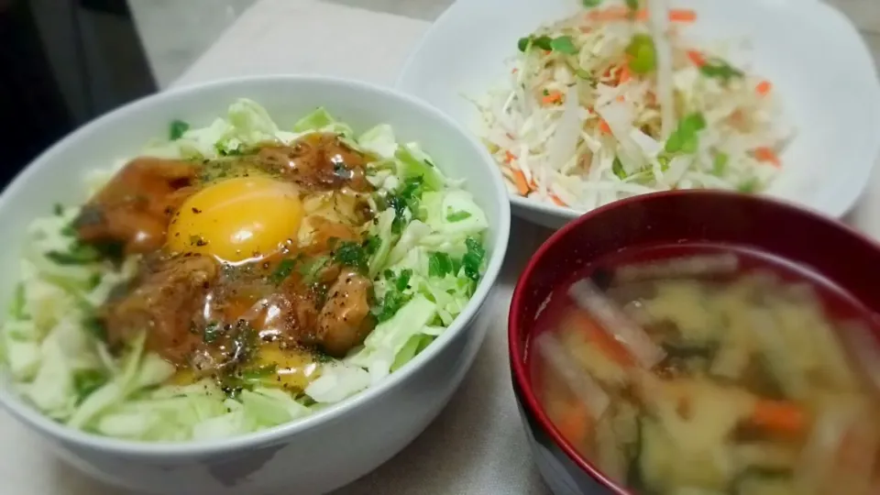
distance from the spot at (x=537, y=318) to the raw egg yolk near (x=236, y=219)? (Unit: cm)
9.4 cm
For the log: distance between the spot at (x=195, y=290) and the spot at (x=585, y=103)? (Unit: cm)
16.2 cm
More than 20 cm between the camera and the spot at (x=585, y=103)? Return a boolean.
True
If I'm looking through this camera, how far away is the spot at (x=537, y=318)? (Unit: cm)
31.8 cm
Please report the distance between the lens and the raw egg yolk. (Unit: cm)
35.4 cm
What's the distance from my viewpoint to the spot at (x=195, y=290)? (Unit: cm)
33.3 cm
